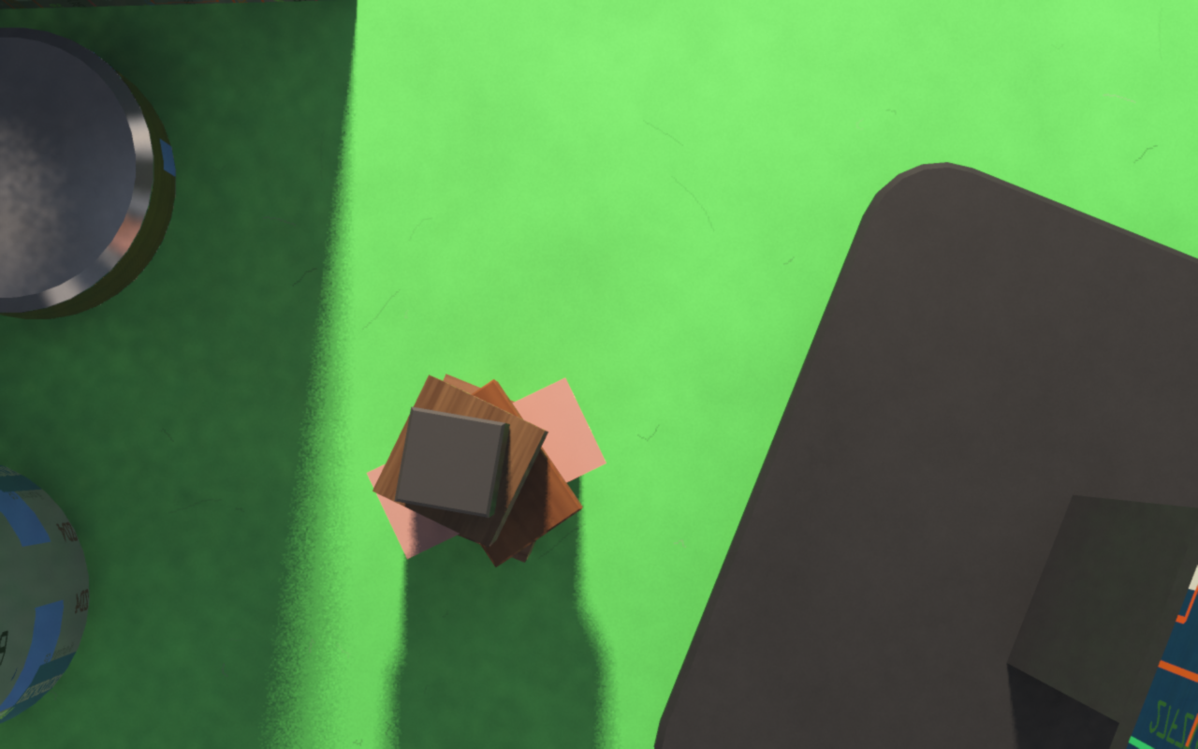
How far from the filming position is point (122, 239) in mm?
491

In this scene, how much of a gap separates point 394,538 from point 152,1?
0.184 metres

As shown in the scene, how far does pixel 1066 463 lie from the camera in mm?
511

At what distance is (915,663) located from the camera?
0.509m

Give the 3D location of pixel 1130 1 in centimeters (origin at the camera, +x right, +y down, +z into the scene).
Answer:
(16.8, -11.8, 52.7)

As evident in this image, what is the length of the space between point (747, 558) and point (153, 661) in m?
0.187

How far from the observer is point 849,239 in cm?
52.4

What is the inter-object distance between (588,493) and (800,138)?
13.0cm

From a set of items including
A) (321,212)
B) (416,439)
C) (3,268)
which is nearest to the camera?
(416,439)

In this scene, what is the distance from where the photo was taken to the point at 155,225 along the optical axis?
19.96 inches

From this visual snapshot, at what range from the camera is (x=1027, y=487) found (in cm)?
51.1

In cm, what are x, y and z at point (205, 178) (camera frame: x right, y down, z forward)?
(-12.4, -6.2, 52.5)

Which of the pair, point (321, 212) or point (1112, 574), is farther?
point (321, 212)

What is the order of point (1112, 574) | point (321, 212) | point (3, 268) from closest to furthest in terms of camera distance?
point (1112, 574) < point (3, 268) < point (321, 212)

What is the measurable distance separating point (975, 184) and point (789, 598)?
139 millimetres

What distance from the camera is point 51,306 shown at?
493 mm

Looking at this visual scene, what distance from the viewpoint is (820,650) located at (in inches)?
20.04

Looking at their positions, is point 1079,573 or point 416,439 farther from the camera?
point 1079,573

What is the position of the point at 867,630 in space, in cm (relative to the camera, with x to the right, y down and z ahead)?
(8.2, 7.8, 50.9)

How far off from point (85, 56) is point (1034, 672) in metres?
0.329

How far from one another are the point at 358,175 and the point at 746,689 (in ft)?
0.655

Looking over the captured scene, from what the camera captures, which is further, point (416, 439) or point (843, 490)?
point (843, 490)

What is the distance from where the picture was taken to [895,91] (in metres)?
0.526
